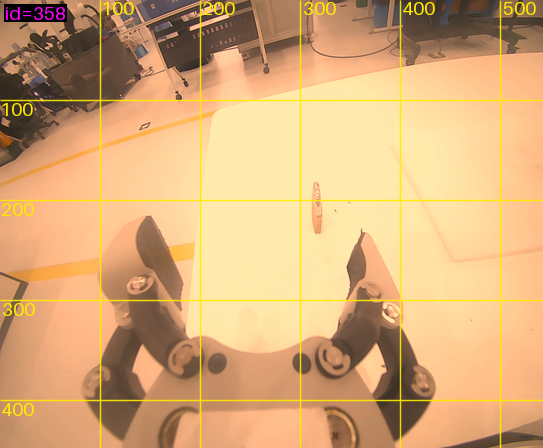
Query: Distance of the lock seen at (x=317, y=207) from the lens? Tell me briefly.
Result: From the viewpoint of this photo, the lock seen at (x=317, y=207) is 23cm away.
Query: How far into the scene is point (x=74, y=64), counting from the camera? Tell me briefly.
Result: Point (x=74, y=64) lies at roughly 261cm from the camera.
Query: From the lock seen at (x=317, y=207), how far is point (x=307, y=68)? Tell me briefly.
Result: The Euclidean distance from the lock seen at (x=317, y=207) to point (x=307, y=68) measures 261cm.
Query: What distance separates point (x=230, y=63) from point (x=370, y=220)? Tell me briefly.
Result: From point (x=230, y=63) to point (x=370, y=220) it is 346cm.
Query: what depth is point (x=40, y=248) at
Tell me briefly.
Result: Point (x=40, y=248) lies at roughly 155cm from the camera.
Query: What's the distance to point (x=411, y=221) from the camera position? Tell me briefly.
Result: In this image, the depth of point (x=411, y=221) is roughly 24cm.
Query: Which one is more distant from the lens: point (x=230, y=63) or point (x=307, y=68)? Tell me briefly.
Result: Checking point (x=230, y=63) against point (x=307, y=68), the farther from the camera turns out to be point (x=230, y=63).
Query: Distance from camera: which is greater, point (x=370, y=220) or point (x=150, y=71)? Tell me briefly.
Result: As for point (x=370, y=220) and point (x=150, y=71), the farther away is point (x=150, y=71).
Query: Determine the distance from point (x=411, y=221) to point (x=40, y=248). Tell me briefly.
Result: Between point (x=411, y=221) and point (x=40, y=248), the distance is 242cm.
